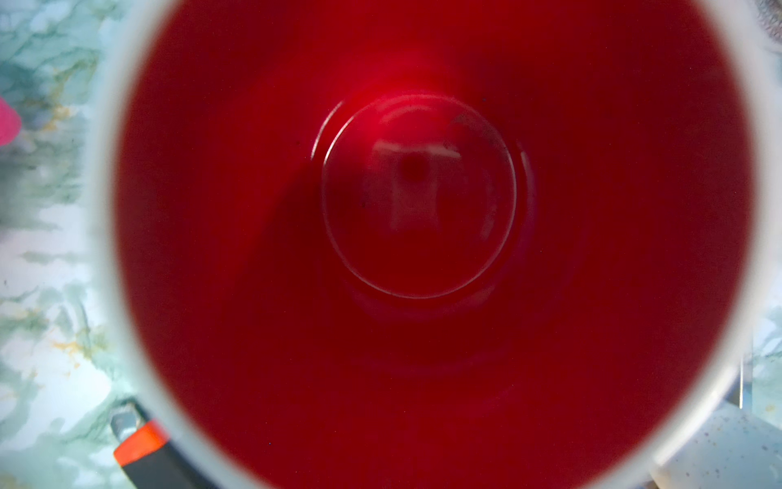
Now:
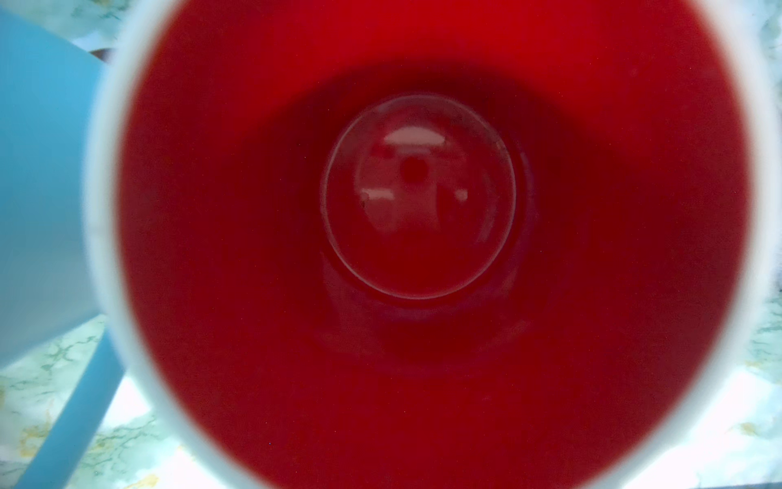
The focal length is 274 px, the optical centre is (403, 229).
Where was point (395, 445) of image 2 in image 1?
on the gripper
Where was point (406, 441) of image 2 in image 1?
on the gripper
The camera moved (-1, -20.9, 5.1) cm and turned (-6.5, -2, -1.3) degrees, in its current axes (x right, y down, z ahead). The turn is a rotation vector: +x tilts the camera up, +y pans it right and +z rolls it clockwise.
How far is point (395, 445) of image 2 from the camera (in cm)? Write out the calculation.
Same point in image 1: it moves with the camera, so can't triangulate
Estimated depth ≈ 5.2 cm
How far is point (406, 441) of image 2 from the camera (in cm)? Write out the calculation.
Same point in image 1: it moves with the camera, so can't triangulate
Estimated depth ≈ 5.3 cm
